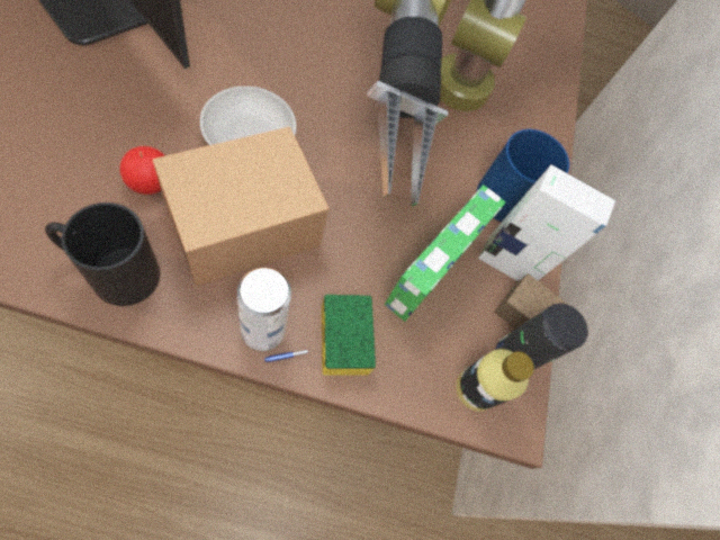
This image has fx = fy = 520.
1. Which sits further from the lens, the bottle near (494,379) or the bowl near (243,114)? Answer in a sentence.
Checking the bowl near (243,114) against the bottle near (494,379), the farther from the camera turns out to be the bowl.
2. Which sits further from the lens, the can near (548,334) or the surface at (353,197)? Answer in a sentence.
Checking the surface at (353,197) against the can near (548,334), the farther from the camera turns out to be the surface at (353,197).
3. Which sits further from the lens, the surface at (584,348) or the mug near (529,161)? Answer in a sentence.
Checking the mug near (529,161) against the surface at (584,348), the farther from the camera turns out to be the surface at (584,348).
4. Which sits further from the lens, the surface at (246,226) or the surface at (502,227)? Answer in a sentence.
Checking the surface at (502,227) against the surface at (246,226), the farther from the camera turns out to be the surface at (502,227).
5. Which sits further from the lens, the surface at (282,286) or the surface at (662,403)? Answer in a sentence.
Checking the surface at (662,403) against the surface at (282,286), the farther from the camera turns out to be the surface at (662,403).
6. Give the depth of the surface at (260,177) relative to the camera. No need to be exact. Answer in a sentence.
The scene depth at the surface at (260,177) is 612 millimeters.
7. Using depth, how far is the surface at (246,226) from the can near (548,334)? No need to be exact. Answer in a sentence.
As the crow flies, the surface at (246,226) to the can near (548,334) is 348 millimeters.
